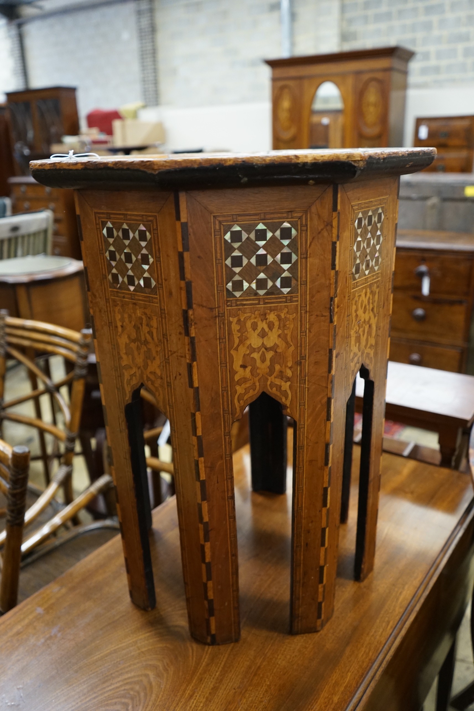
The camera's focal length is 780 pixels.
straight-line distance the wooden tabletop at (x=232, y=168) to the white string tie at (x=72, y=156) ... 24.3 centimeters
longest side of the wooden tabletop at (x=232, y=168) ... 43.4 centimeters
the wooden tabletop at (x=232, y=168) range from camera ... 83.0 centimeters
